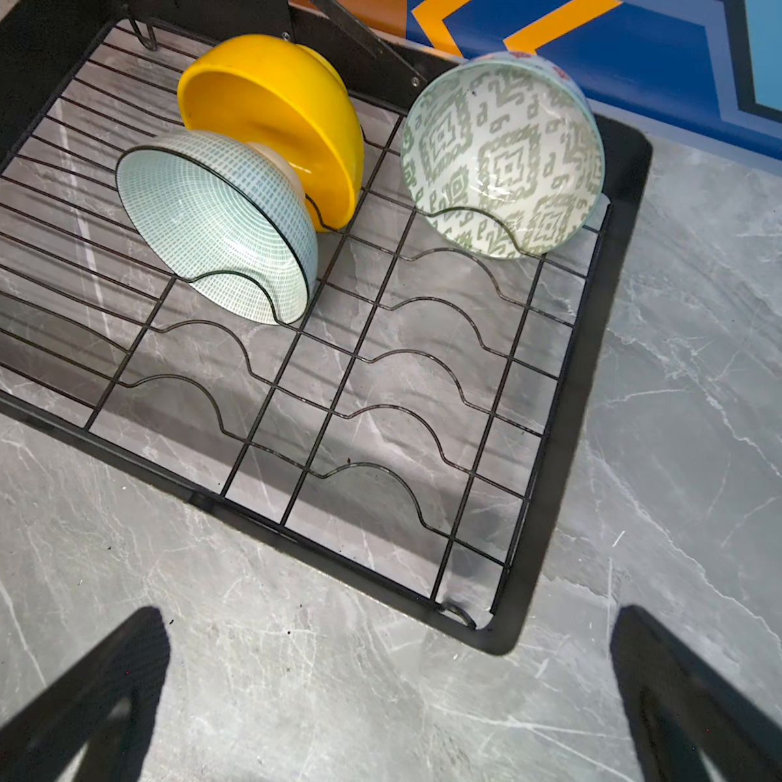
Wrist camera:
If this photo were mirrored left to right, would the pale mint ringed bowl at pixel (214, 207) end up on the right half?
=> yes
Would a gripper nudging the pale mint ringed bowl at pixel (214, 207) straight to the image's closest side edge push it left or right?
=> left
